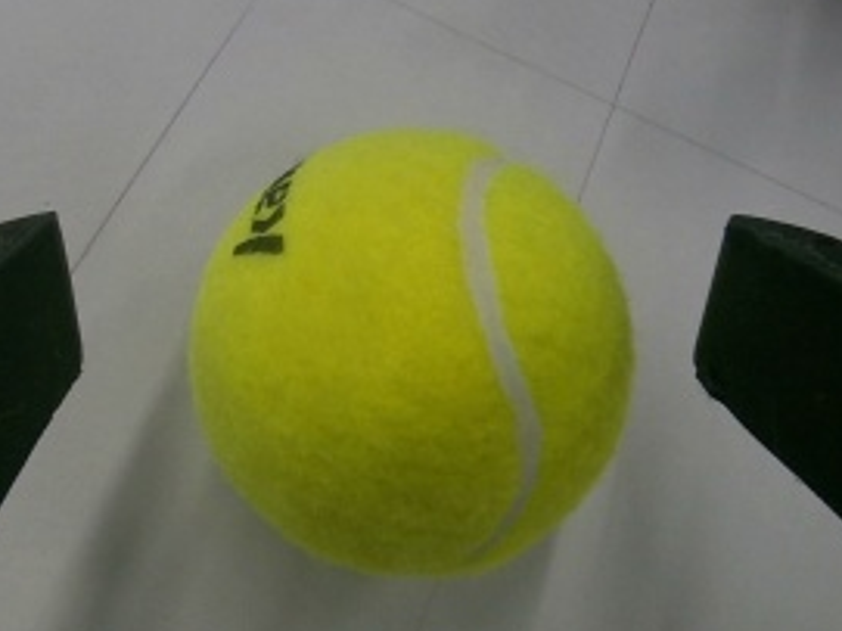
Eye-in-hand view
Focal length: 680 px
For the tennis ball, the width is 0.06 metres.
The depth of the tennis ball is 0.08 metres.
